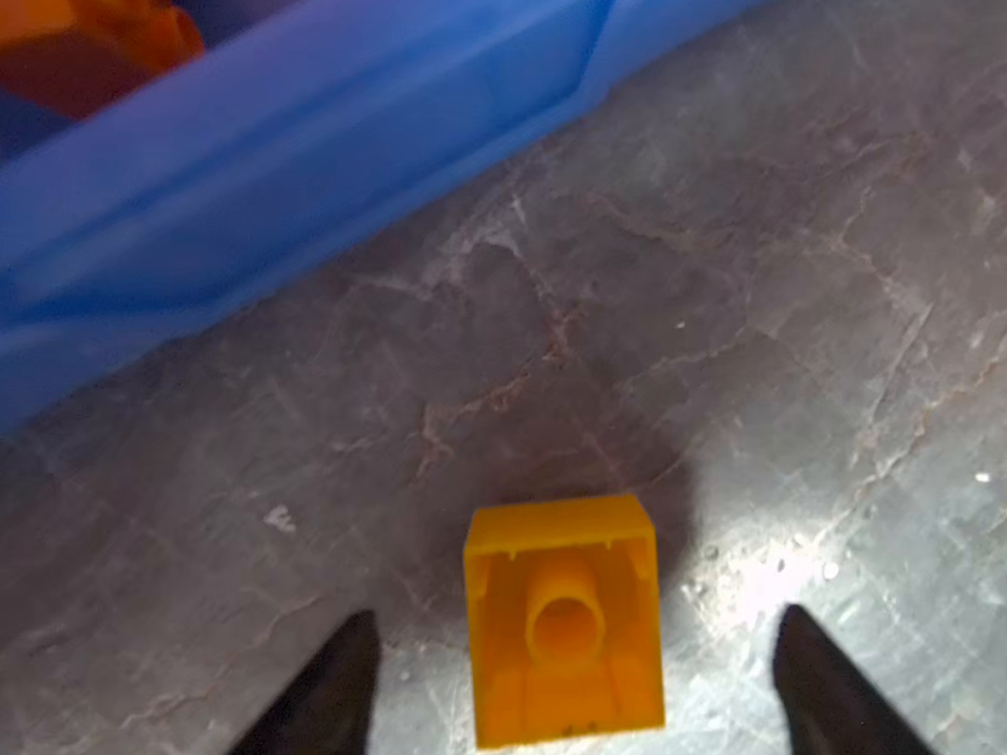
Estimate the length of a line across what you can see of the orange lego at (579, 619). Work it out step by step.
True size ≈ 3.2 cm
Edge pixels: (469, 628), (658, 613)
Apparent size = √((658 − 469)² + (628 − 613)²) = 190 px
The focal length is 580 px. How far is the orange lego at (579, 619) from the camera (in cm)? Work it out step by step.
Depth = focal length × true size / apparent size = 580 × 3.2 / 190 = 9.8 cm
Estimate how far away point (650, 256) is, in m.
0.119
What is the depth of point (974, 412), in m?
0.124
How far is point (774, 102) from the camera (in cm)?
12.1
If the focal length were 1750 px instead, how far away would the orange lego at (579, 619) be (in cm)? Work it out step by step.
Depth = focal length × true size / apparent size = 1750 × 3.2 / 190 = 29.5 cm
